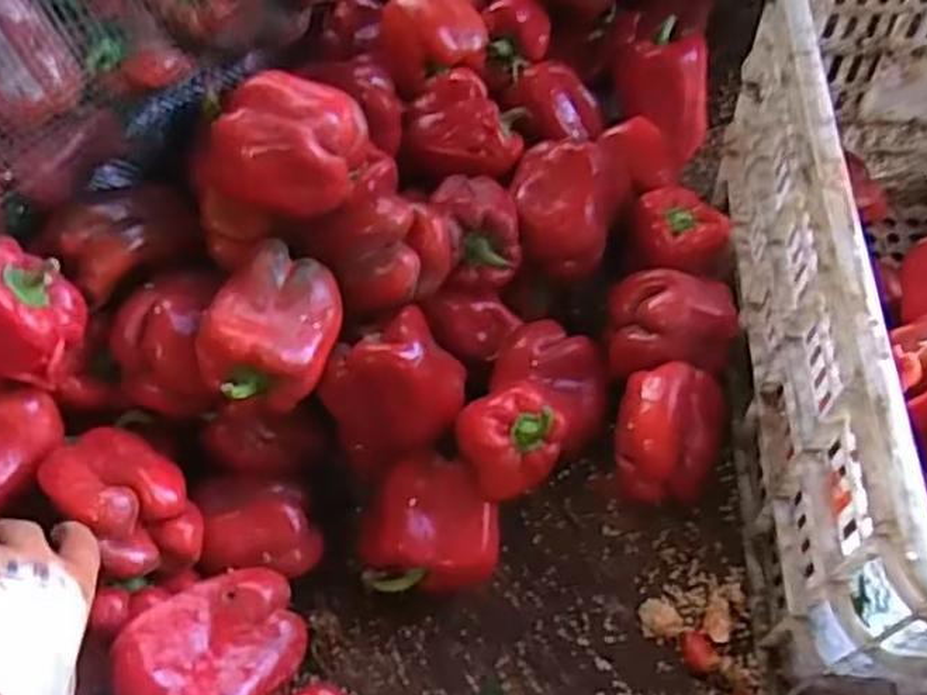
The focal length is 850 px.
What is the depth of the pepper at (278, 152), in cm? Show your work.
Endpoints: (211, 123), (359, 171)
True size ~ 11.4 cm
Size in pixels = sqrt((359 - 211)**2 + (171 - 123)**2) = 156 px
Distance = focal length * true size / size in pixels = 850 * 11.4 / 156 = 62.1 cm
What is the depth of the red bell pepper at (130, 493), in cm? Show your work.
Endpoints: (81, 434), (184, 569)
True size ~ 12.3 cm
Size in pixels = sqrt((184 - 81)**2 + (569 - 434)**2) = 170 px
Distance = focal length * true size / size in pixels = 850 * 12.3 / 170 = 61.5 cm
